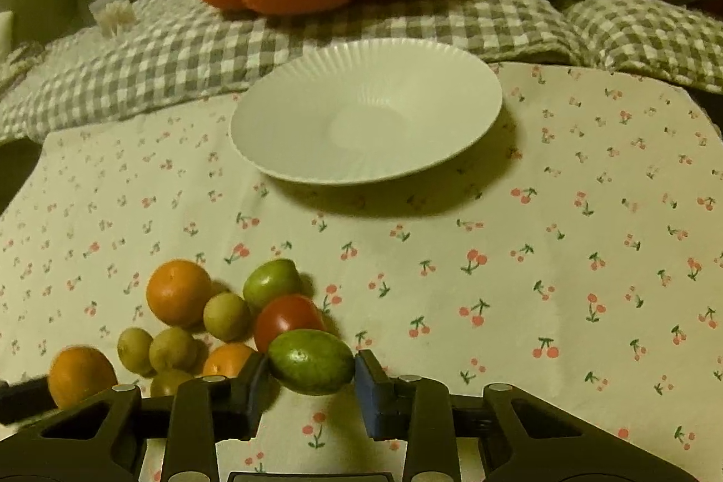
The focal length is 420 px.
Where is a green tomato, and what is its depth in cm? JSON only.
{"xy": [271, 278], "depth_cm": 23.3}
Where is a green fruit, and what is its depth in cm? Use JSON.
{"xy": [312, 361], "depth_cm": 13.1}
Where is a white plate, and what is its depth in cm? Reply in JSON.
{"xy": [367, 110], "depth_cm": 34.2}
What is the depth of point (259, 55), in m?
0.41
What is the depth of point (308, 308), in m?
0.21
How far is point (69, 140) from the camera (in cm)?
48.1
